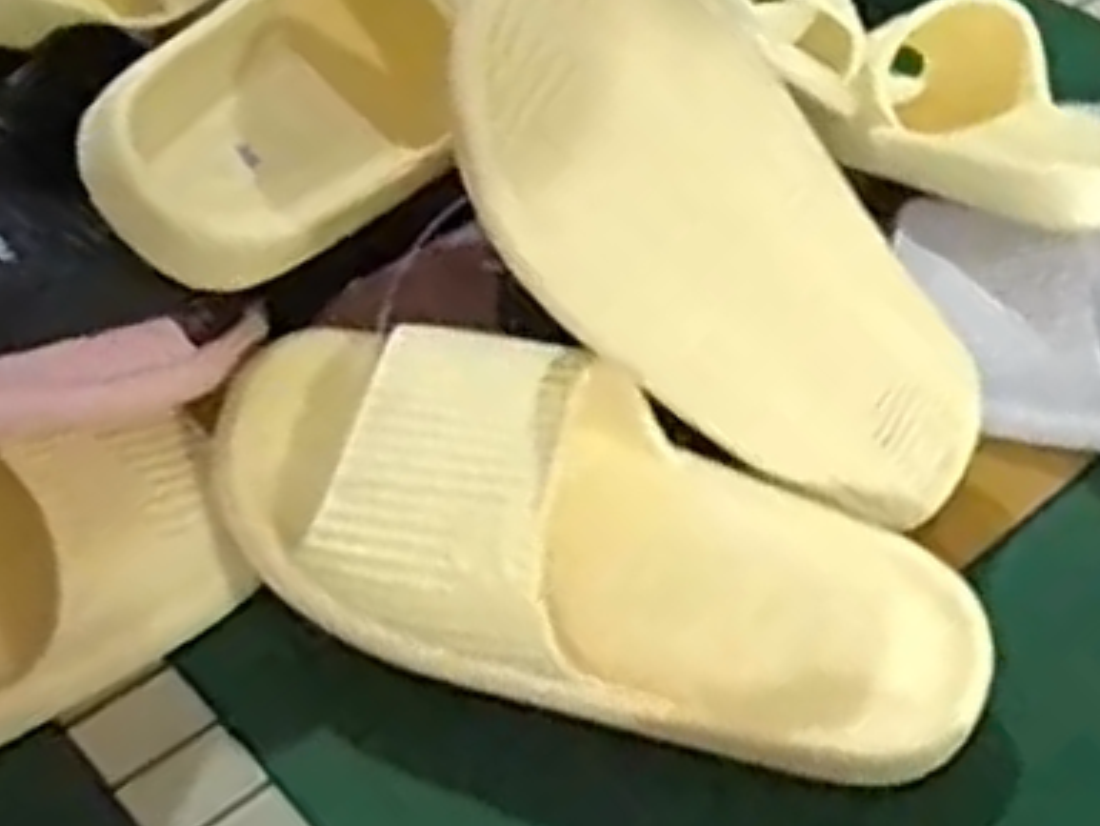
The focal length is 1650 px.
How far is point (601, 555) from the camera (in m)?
0.51
